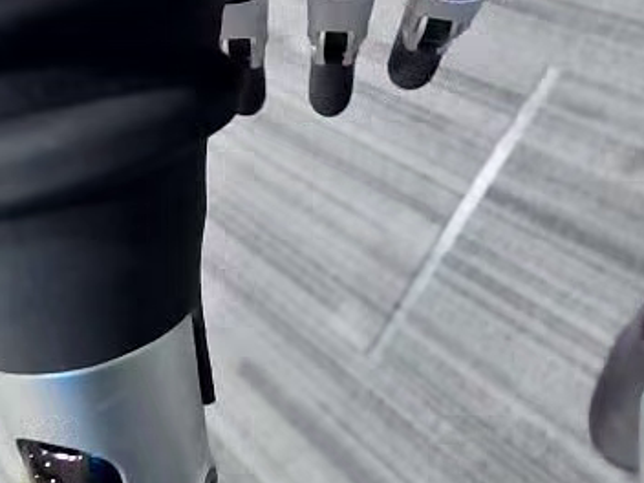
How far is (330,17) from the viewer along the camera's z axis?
6.19 inches

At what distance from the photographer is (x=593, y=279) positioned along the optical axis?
1.658 ft

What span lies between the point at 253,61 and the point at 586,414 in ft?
1.49

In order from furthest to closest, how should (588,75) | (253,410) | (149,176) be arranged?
(253,410) → (588,75) → (149,176)

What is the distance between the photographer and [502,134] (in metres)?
0.55

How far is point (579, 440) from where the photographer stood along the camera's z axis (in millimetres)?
499

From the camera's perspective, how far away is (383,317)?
58.9cm

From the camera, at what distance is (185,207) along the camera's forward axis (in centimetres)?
6.0

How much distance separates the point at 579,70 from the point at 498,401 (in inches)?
11.89

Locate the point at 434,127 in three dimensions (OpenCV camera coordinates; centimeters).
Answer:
(11.1, -11.6, 58.0)

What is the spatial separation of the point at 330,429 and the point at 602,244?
315 mm

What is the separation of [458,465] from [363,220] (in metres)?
0.25

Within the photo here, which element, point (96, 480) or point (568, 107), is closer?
point (96, 480)

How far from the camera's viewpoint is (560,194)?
522 millimetres

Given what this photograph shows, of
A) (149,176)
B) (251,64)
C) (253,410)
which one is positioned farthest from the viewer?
(253,410)

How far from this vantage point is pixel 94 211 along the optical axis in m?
0.05

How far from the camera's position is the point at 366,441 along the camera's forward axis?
1.912 feet

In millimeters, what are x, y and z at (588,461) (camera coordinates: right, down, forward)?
(214, 180, 494)

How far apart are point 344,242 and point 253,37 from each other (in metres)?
0.47

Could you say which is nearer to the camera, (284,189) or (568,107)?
(568,107)

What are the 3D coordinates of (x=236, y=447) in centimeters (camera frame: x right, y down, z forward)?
(-10.2, 24.5, 65.8)

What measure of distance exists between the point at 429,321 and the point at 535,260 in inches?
4.36

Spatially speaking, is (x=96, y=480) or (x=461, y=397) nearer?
(x=96, y=480)
